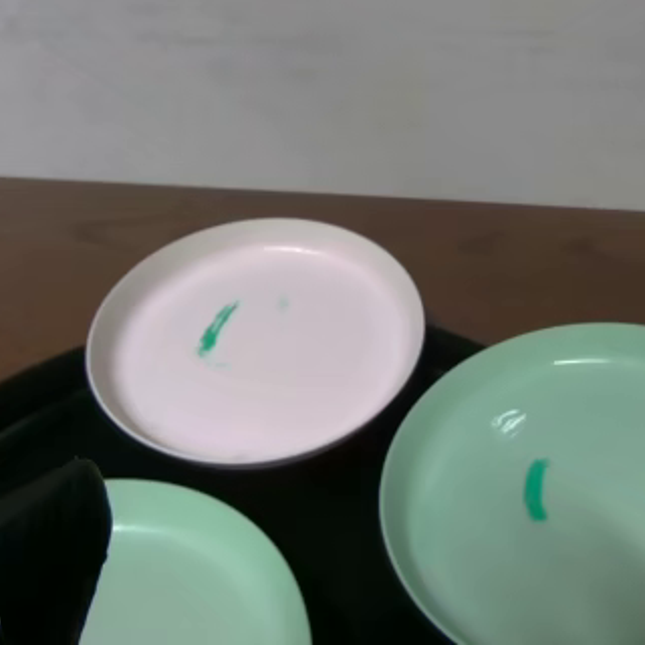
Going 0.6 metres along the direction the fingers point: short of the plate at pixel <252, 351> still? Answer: No.
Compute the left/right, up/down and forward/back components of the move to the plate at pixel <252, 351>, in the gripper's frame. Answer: Left 9.5 centimetres, down 11.8 centimetres, forward 24.4 centimetres.
